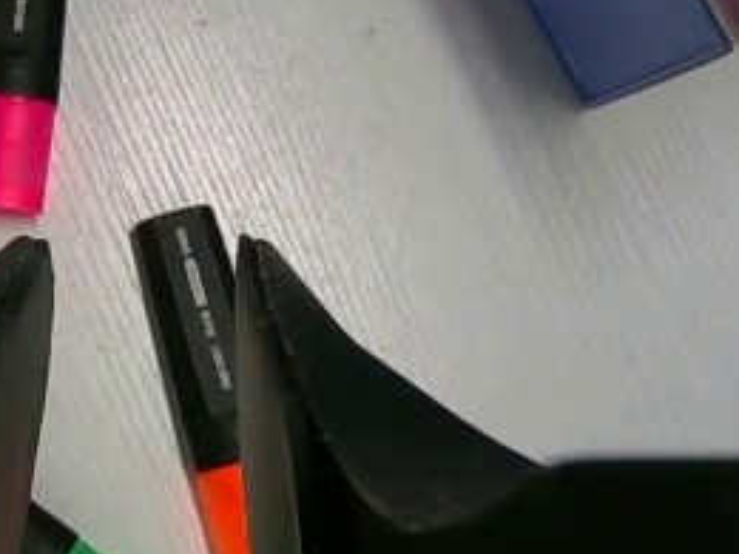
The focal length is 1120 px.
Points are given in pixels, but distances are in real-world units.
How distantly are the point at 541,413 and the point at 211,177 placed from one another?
12.4 centimetres

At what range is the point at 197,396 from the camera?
31.6 centimetres

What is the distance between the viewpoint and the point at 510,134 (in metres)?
0.364

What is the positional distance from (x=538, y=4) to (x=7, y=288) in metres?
0.279

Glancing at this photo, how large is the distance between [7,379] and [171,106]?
8.95 inches

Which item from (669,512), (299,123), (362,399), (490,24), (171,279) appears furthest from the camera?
(490,24)

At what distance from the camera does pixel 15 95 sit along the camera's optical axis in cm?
30.1

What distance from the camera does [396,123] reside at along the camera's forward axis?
353mm

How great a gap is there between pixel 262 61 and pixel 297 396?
26.0cm

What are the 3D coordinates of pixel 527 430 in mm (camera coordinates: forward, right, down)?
(358, 46, 46)

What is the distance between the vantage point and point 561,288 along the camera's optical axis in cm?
36.5

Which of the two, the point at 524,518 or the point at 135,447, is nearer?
the point at 524,518

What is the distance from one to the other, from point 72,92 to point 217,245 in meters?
0.064

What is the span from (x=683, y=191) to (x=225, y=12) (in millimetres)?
160

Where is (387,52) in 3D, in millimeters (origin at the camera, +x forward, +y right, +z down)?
(354, 6, -71)

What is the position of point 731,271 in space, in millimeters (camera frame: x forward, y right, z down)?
(384, 115, -3)

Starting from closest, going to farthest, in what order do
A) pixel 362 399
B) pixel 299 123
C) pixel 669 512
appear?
pixel 669 512 < pixel 362 399 < pixel 299 123

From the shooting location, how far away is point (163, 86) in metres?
0.331

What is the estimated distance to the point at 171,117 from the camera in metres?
0.331

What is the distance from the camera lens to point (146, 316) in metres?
0.324

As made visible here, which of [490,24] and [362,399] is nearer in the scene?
[362,399]

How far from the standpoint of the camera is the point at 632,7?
0.325 meters
